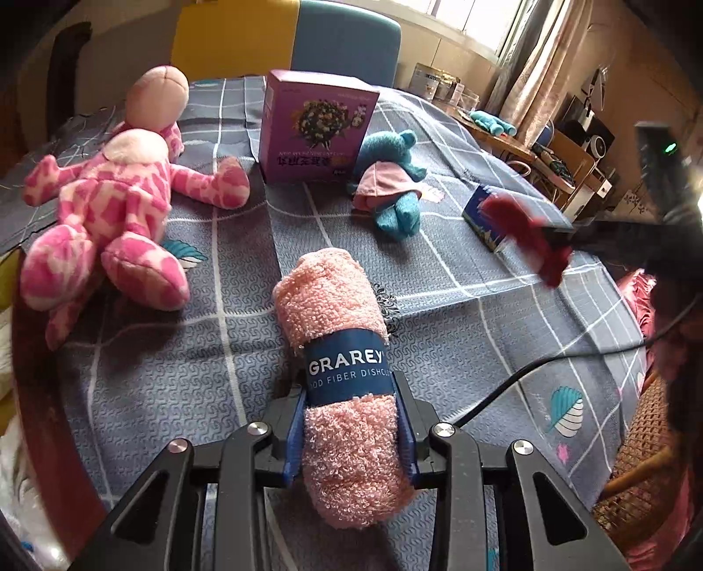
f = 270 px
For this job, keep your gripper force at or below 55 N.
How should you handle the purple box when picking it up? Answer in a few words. Grip its sides gently, without crushing
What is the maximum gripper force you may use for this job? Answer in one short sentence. The maximum gripper force is 55 N.
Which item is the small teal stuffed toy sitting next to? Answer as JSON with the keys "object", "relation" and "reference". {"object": "teal stuffed toy", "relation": "next to", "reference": "purple box"}
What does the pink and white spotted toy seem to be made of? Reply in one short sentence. It seems to be made of soft plush fabric.
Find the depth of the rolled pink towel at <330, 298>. 4.5 in.
